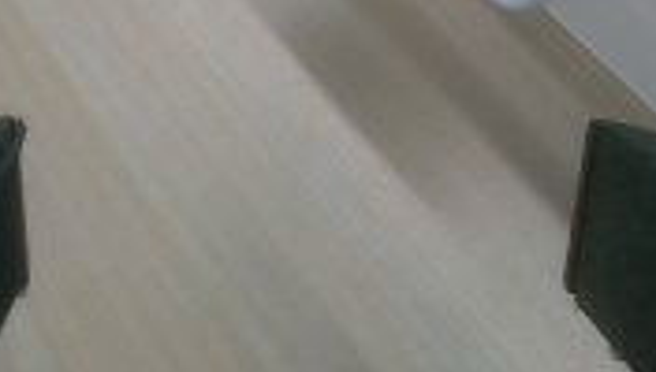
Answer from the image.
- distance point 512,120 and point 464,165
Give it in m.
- Around 0.016 m, point to point.
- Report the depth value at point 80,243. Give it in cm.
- Depth: 17.8 cm.
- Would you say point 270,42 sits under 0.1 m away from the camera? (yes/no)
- No.
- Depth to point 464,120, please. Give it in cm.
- About 19.3 cm.
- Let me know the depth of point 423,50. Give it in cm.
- Depth: 19.9 cm.
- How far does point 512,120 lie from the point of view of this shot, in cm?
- Approximately 19.4 cm.
